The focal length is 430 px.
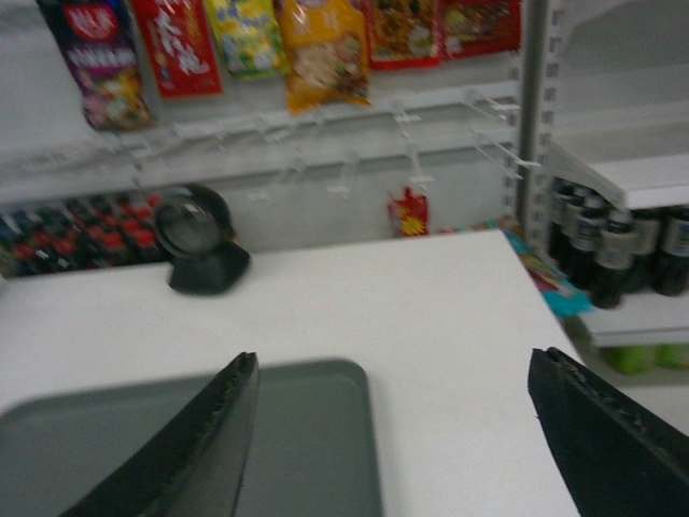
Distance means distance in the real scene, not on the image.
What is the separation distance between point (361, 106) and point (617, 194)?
1.726 feet

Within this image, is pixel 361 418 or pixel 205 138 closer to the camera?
pixel 361 418

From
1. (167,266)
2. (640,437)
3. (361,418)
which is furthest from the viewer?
(167,266)

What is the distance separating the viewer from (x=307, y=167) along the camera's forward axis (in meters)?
1.021

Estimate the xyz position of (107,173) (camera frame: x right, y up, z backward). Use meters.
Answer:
(-0.602, 0.226, -1.044)

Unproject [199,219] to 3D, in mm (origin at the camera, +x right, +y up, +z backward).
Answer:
(-187, 58, -523)

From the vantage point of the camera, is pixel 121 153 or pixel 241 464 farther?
pixel 121 153

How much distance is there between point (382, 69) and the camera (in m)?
0.887

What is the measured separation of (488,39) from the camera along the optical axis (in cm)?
85.8

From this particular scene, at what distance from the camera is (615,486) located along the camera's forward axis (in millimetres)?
73

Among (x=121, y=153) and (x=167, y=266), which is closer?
(x=167, y=266)

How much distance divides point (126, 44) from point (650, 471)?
103.5 centimetres

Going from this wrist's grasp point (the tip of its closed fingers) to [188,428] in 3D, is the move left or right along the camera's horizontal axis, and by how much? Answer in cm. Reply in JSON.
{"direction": "left", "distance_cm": 3.7}

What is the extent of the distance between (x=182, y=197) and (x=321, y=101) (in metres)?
0.508

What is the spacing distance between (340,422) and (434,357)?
0.116 metres

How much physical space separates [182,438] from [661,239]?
1.051 metres

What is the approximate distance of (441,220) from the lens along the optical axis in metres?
1.093

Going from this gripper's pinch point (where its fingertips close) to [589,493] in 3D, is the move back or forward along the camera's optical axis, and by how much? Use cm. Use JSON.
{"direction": "back", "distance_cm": 2.2}

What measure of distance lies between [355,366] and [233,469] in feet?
1.026

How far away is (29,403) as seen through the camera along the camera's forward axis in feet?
1.328

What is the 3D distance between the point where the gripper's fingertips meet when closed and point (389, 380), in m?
0.311

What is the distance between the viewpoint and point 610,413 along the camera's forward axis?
0.076 metres

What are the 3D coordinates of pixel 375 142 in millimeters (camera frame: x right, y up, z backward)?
(50, 285, -991)

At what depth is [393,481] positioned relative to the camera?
316 mm

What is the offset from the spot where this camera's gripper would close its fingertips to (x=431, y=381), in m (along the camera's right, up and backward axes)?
(0.062, -0.083, -0.292)

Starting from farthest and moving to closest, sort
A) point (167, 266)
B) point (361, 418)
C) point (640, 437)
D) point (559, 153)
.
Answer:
point (559, 153) → point (167, 266) → point (361, 418) → point (640, 437)

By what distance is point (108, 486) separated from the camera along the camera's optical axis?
0.061m
